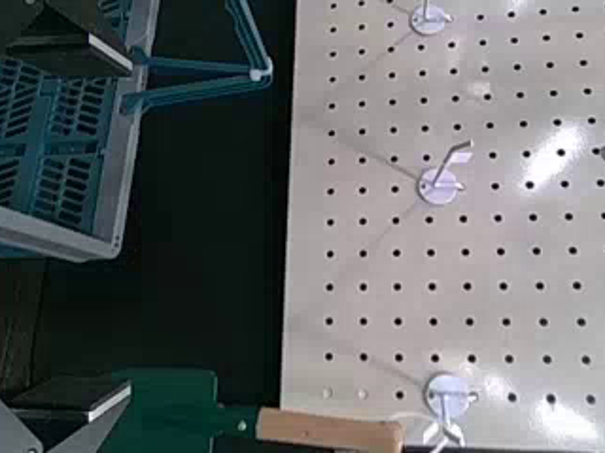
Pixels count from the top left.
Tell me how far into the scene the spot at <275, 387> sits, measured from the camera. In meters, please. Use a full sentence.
The estimated depth of the spot at <275, 387> from the camera is 0.354 meters.
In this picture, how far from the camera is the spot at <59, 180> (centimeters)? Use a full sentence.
The camera is separated from the spot at <59, 180> by 33.1 centimeters.
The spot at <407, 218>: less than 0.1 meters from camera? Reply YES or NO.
NO.
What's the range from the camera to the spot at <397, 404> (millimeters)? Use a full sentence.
The estimated depth of the spot at <397, 404> from the camera is 319 millimeters.
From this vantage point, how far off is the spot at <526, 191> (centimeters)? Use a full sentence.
In camera coordinates, the spot at <526, 191> has a depth of 33.6 centimeters.
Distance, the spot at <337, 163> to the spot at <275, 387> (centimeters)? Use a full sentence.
Measured in 3D, the distance from the spot at <337, 163> to the spot at <275, 387> is 20.8 centimeters.
